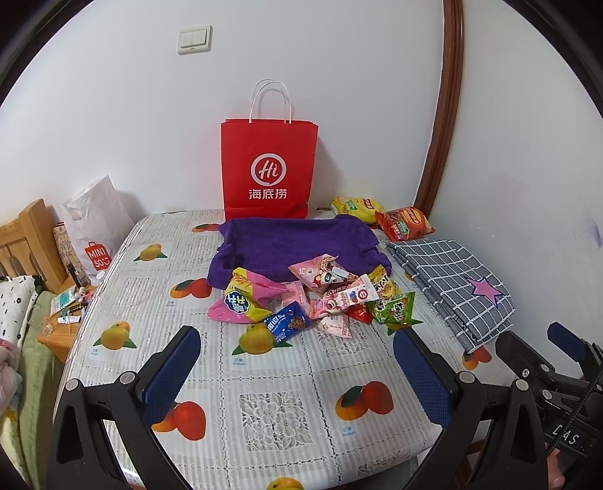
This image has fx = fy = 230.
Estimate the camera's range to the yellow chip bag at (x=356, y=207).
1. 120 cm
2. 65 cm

2

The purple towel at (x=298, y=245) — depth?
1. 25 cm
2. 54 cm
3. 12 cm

2

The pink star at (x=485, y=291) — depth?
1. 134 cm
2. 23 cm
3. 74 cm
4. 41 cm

4

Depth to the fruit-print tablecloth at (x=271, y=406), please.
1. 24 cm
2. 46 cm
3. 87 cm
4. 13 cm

1

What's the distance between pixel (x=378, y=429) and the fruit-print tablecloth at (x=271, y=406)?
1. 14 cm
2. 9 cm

1

